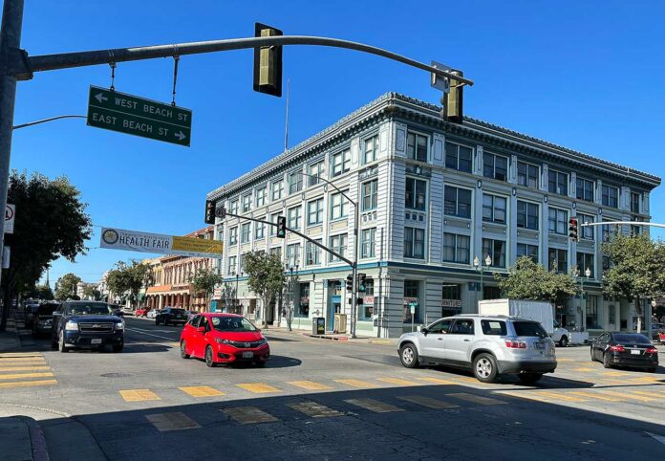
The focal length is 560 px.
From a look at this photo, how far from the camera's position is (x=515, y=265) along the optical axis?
4412 centimetres

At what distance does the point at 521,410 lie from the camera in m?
10.4

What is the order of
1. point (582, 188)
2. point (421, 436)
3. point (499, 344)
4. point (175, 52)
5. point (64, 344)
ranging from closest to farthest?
1. point (421, 436)
2. point (175, 52)
3. point (499, 344)
4. point (64, 344)
5. point (582, 188)

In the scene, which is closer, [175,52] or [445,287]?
[175,52]

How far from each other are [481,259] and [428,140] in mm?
10449

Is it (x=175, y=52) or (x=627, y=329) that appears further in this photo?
(x=627, y=329)

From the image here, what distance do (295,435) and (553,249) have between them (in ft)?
152

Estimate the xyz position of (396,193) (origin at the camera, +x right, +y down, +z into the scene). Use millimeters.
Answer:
(4621, -2636, 39781)

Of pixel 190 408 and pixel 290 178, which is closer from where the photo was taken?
pixel 190 408

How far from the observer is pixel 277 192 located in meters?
57.7

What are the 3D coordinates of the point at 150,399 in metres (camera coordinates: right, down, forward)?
(-3.45, 3.20, 10.53)

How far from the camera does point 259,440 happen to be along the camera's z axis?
297 inches

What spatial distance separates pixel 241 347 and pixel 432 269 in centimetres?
2720

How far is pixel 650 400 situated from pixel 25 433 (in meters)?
12.8

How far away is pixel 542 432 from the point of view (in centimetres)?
846

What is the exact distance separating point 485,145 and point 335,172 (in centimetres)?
1245

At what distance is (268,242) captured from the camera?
190 ft

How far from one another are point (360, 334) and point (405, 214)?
30.5 feet

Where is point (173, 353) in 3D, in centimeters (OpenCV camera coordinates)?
(-574, 443, 2003)

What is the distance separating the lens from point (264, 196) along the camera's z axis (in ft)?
199

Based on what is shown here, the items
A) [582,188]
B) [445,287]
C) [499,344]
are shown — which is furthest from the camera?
[582,188]

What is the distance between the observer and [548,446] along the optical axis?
761 centimetres

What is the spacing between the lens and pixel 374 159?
137 ft
